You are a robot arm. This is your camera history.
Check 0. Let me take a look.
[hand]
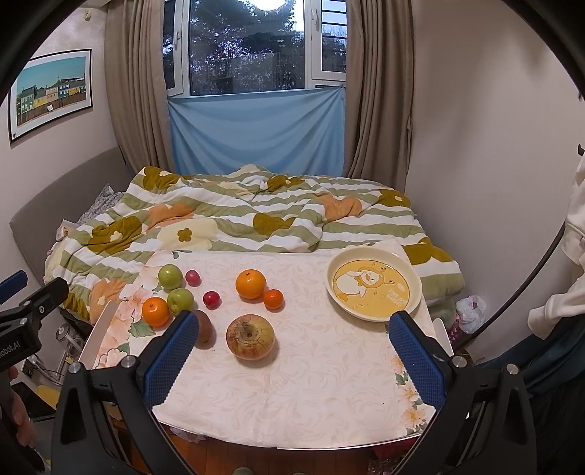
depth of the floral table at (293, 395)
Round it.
28 cm
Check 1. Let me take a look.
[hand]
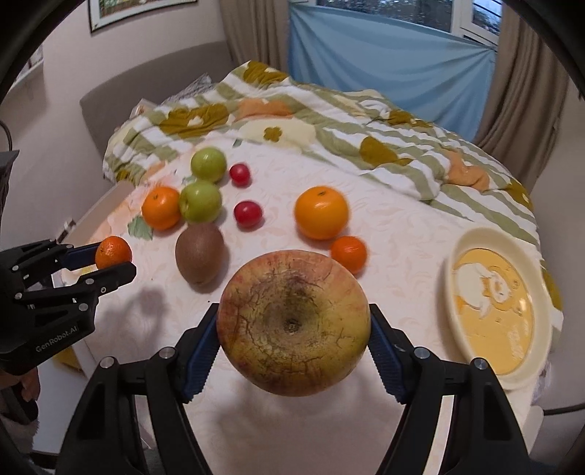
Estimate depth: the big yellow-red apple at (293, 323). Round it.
9 cm
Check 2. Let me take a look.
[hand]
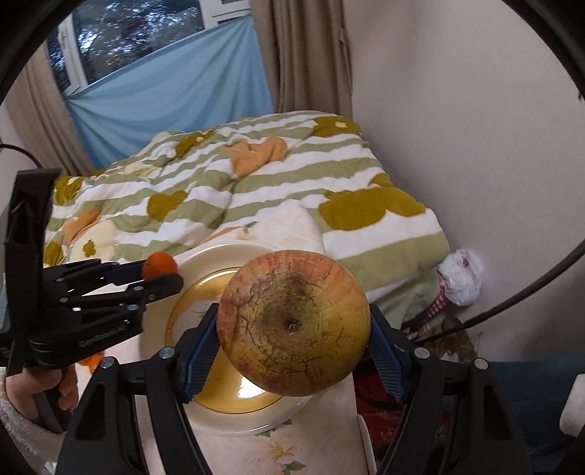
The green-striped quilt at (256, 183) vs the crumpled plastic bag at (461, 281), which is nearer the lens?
the crumpled plastic bag
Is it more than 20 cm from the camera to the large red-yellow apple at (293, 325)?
nope
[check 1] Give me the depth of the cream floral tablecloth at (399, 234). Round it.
24 cm
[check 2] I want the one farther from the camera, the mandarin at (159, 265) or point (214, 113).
point (214, 113)
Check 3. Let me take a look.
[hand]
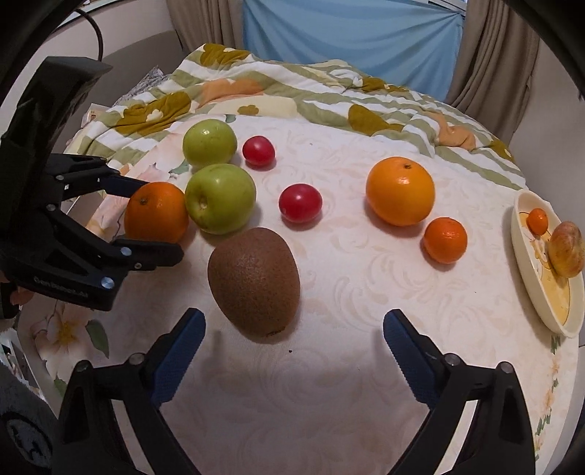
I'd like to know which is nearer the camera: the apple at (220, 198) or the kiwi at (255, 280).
the kiwi
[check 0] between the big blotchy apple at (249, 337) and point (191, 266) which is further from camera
point (191, 266)
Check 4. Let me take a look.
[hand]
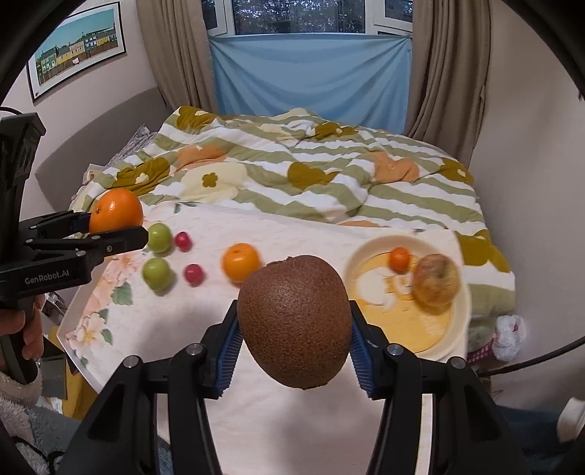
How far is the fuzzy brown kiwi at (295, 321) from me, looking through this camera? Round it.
9 cm
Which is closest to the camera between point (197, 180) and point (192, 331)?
point (192, 331)
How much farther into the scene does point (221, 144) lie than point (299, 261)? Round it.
77 cm
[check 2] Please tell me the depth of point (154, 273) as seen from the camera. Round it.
17 cm
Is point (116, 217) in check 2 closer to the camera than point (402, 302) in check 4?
nope
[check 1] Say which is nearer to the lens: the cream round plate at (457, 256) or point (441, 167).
the cream round plate at (457, 256)
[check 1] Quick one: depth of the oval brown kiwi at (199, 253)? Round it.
19 cm
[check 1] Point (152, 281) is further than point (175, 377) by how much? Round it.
15 cm
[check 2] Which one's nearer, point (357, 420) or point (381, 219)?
point (357, 420)
